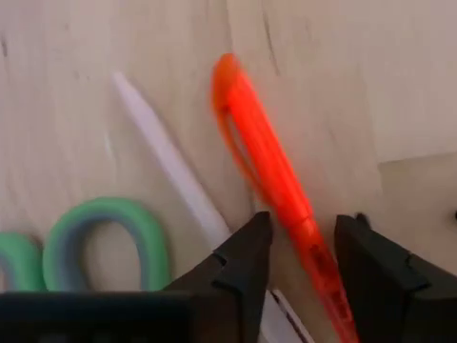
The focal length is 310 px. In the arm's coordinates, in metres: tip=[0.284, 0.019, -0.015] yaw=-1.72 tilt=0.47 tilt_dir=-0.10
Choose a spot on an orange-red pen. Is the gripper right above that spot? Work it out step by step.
Orange-red pen: at (269, 162)
Spot straight below the gripper: (305, 226)
Error right in the image ≈ -0.012 m
Error up in the image ≈ 0.020 m
Image right, in the arm's axes = (cos(yaw), sin(yaw)) = (cos(-1.72), sin(-1.72)) = (-0.149, -0.989)
Image up, in the arm's axes = (-sin(yaw), cos(yaw)) = (0.989, -0.149)
Move = error right × image right + error up × image up = -0.012 × (-0.149, -0.989) + 0.020 × (0.989, -0.149) = (0.022, 0.009) m
Target = tip + move = (0.284, 0.019) + (0.022, 0.009) = (0.306, 0.028) m
Distance to move = √(0.022² + 0.009²) = 0.024 m
Lined up (within 0.02 m)? 0.024 ≥ 0.02, so no
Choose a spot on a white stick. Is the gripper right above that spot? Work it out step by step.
White stick: at (165, 153)
Spot straight below the gripper: (305, 226)
Error right in the image ≈ -0.049 m
Error up in the image ≈ 0.026 m
Image right, in the arm's axes = (cos(yaw), sin(yaw)) = (cos(-1.72), sin(-1.72)) = (-0.149, -0.989)
Image up, in the arm's axes = (-sin(yaw), cos(yaw)) = (0.989, -0.149)
Move = error right × image right + error up × image up = -0.049 × (-0.149, -0.989) + 0.026 × (0.989, -0.149) = (0.033, 0.045) m
Target = tip + move = (0.284, 0.019) + (0.033, 0.045) = (0.317, 0.064) m
Distance to move = √(0.033² + 0.045²) = 0.056 m
Lined up (within 0.02 m)? 0.056 ≥ 0.02, so no
